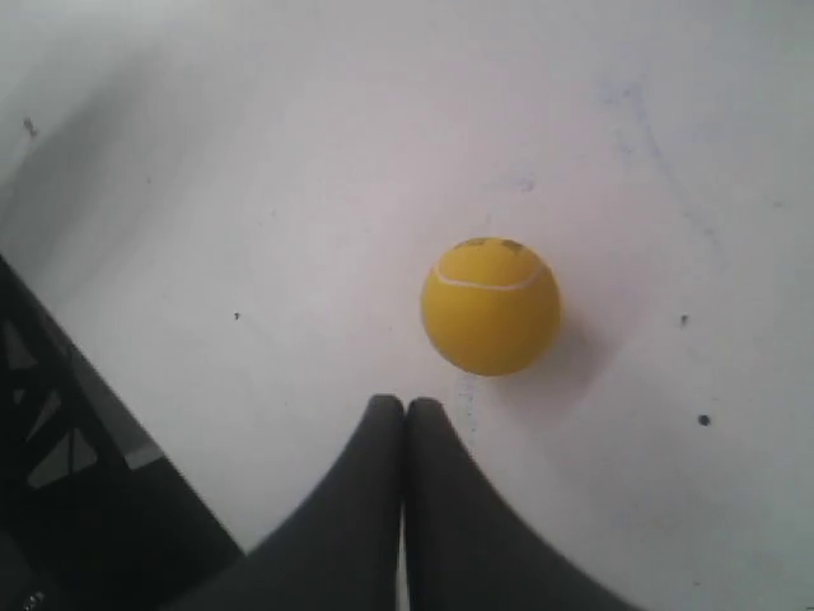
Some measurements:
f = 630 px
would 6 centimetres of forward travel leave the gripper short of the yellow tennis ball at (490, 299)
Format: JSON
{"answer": true}
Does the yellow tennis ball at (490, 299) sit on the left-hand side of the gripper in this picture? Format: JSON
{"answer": false}
